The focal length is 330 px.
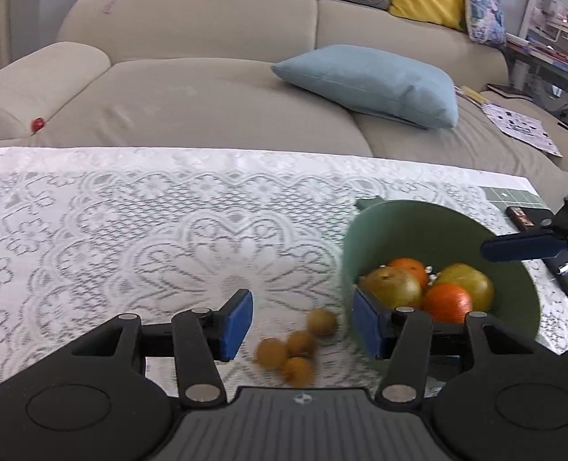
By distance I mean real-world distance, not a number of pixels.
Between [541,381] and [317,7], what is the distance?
1.325 metres

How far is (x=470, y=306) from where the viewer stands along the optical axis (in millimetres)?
248

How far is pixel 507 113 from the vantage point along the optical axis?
96.0 centimetres

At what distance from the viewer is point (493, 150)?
732 millimetres

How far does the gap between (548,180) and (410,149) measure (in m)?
0.484

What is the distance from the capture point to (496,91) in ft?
3.880

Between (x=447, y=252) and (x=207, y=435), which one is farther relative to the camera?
(x=447, y=252)

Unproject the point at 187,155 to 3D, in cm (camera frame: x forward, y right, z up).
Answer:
(50.1, -15.3, 11.6)

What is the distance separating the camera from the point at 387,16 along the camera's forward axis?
108.1 cm

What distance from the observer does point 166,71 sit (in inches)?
31.75

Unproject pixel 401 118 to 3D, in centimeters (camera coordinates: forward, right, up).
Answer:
(72.0, 27.4, 26.2)

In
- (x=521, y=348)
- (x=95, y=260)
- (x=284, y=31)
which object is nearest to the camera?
(x=521, y=348)

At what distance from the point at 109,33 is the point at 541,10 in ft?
6.872

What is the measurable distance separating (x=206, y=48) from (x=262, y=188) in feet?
2.787

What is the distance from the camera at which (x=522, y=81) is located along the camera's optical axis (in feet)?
4.096

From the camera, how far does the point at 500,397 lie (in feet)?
0.158

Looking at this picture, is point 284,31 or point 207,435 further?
point 284,31

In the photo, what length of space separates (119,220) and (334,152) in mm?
392

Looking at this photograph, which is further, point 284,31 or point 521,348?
point 284,31

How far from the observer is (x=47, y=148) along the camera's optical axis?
47.8cm

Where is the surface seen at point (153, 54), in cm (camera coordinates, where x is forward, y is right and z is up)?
(100.6, -47.2, 61.5)

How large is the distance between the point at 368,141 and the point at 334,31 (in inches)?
26.28

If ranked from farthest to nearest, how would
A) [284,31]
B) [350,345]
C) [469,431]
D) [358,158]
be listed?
[284,31] → [358,158] → [350,345] → [469,431]
